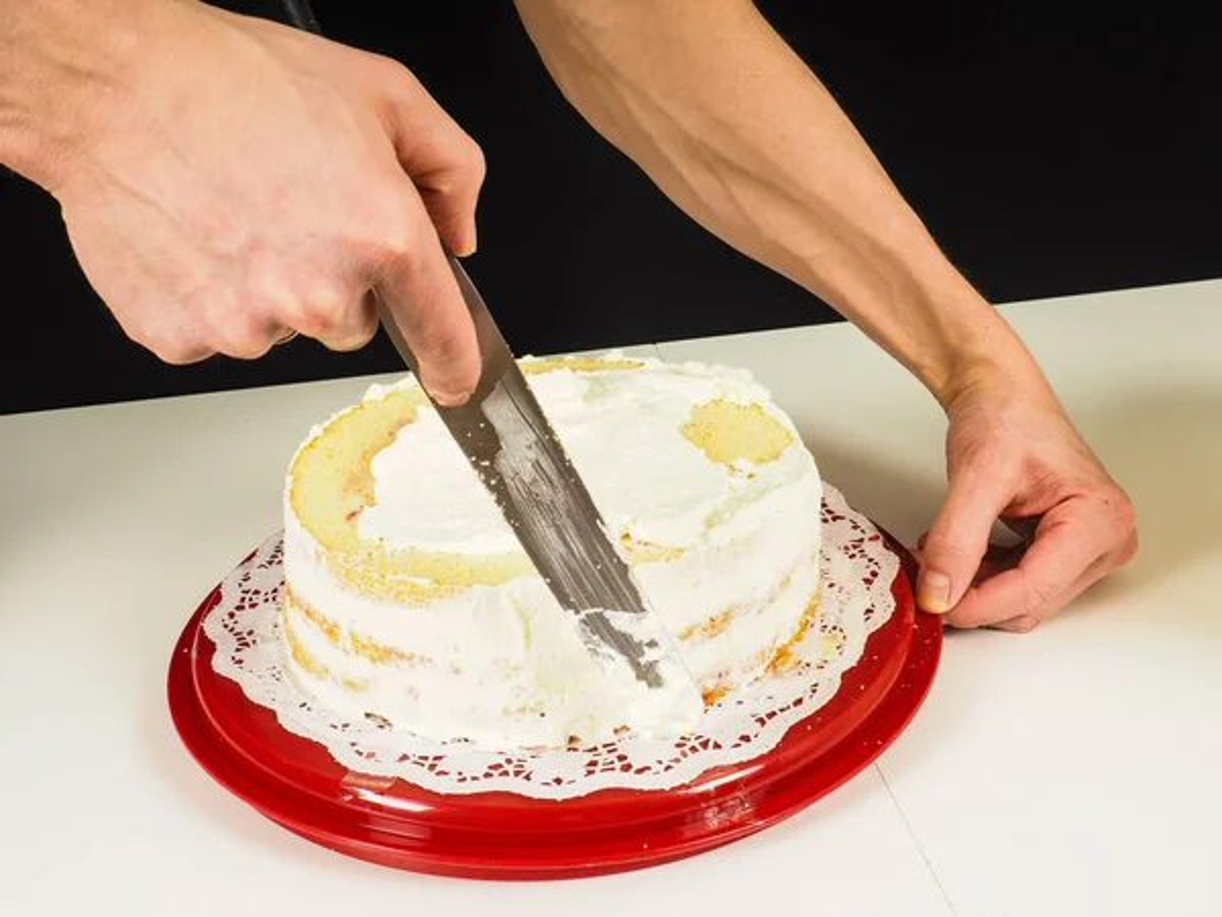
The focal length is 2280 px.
Straight-line distance, the white paper doily @ [571, 767] to the point at [117, 351]: 60.1 cm.
Straight-line distance, the serrated knife blade @ [552, 510] to the point at [180, 214]: 22.5 cm.
Straight-line distance, the cake @ [477, 594] to the red round platter @ [548, 826]: 10.4 cm.
Straight-line distance, the point at [249, 312] to the point at [1204, 750]: 45.7 cm.
Measured from the camera, the cake is 96.8 cm away.
The depth of the white paper doily @ [571, 767] is 96.5 cm.
The depth of the serrated knife blade @ [552, 510] is 97.9 cm.
